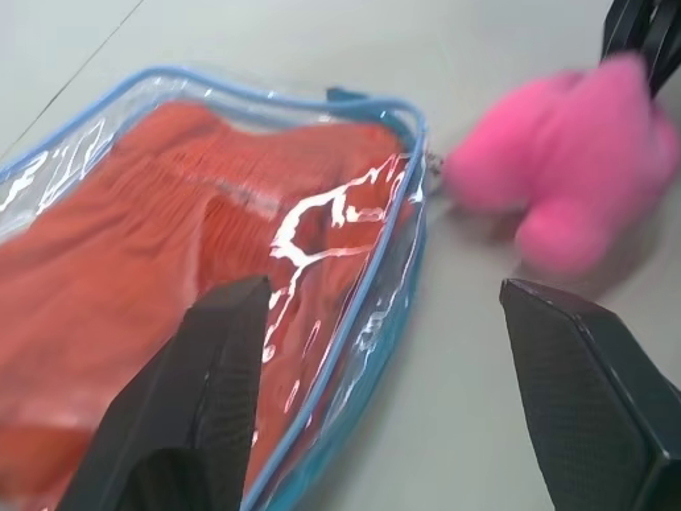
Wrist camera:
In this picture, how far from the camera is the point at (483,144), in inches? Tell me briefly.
About 8.4 inches.
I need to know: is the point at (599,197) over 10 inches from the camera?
nope
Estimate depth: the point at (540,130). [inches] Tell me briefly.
Roughly 7.8 inches.
